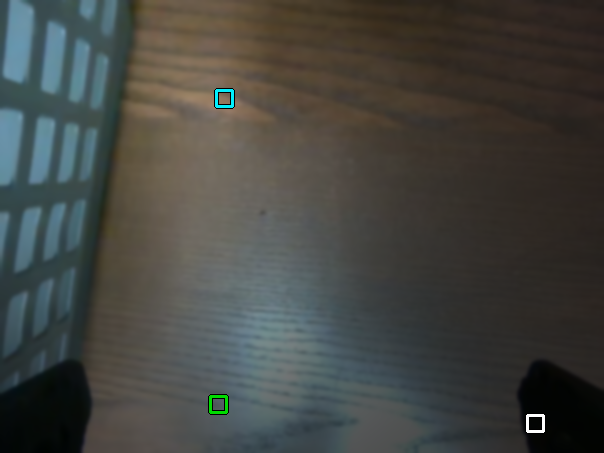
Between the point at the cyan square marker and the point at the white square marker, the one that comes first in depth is the point at the white square marker.
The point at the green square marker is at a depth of 11.2 in.
